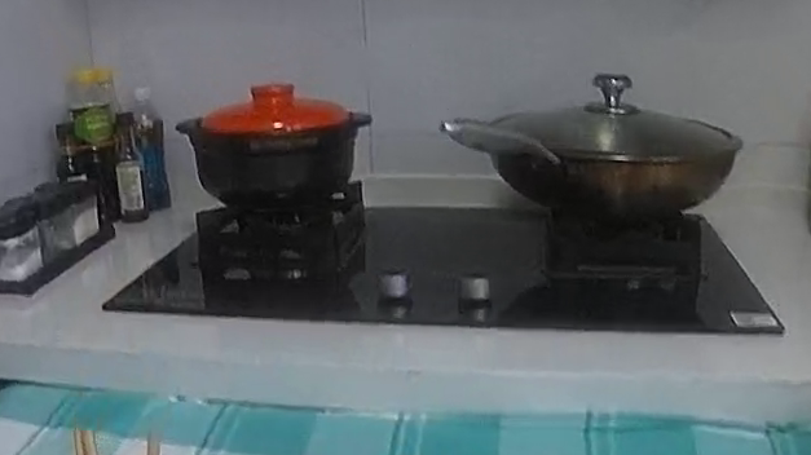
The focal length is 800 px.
Does the red-lidded pot located at x=285, y=148 measure less than 26 centimetres from side to side? Reply YES or NO.
YES.
Find which of the red-lidded pot located at x=285, y=148 and the wok located at x=616, y=164 lies farther from the camera. Reply in plain English.
Between the red-lidded pot located at x=285, y=148 and the wok located at x=616, y=164, the more distant from the lens is the red-lidded pot.
How far are the wok located at x=616, y=164 and the red-lidded pot located at x=285, y=148 from each other? Report lengths in cm. Reply in plain English.
As the crow flies, the wok located at x=616, y=164 to the red-lidded pot located at x=285, y=148 is 37.4 centimetres.
